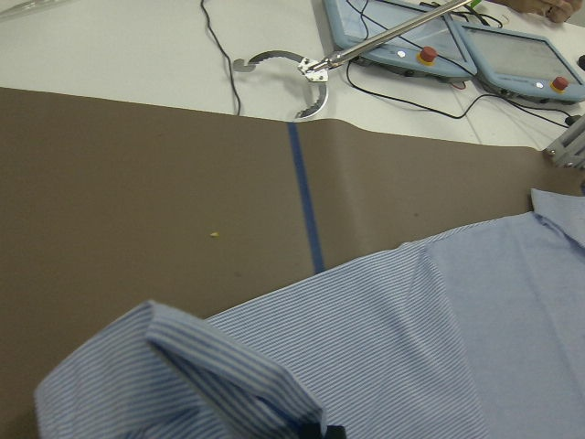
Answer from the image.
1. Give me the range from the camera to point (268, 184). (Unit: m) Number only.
0.400
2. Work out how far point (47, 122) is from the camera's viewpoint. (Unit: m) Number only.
0.362
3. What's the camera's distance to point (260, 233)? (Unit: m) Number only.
0.367
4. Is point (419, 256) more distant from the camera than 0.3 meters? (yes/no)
yes
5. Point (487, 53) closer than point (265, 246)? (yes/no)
no
